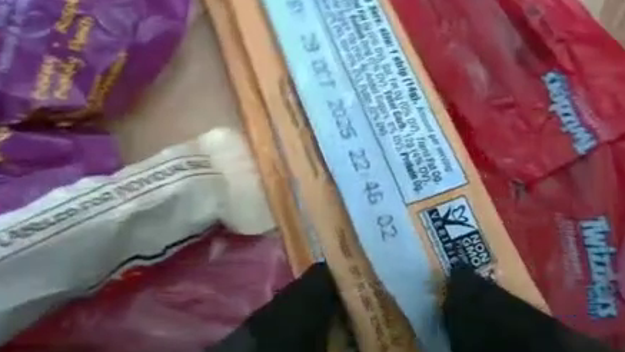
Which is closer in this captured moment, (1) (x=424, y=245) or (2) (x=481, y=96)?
(1) (x=424, y=245)

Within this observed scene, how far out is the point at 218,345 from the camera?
67mm

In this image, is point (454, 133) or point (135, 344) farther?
point (454, 133)

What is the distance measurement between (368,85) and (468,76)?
0.03 metres

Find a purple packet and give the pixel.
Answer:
(19, 35)

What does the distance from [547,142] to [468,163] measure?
0.081ft

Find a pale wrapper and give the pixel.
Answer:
(76, 228)

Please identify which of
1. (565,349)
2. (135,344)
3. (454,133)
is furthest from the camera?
(454,133)

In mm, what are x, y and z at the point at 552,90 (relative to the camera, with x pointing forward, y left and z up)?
(116, -62, 22)

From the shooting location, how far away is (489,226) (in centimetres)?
10.0

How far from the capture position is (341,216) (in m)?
0.10

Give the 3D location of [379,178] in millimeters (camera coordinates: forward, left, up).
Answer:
(104, -15, -1)

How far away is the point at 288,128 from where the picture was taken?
105mm

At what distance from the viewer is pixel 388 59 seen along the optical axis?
0.12 m

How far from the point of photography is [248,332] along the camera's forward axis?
0.07 meters

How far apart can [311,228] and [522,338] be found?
0.159 feet

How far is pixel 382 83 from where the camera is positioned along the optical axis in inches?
4.43

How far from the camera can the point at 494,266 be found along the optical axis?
96 millimetres

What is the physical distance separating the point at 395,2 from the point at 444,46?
1.8cm

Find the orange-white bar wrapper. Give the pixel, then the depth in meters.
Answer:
(362, 163), 0.105 meters
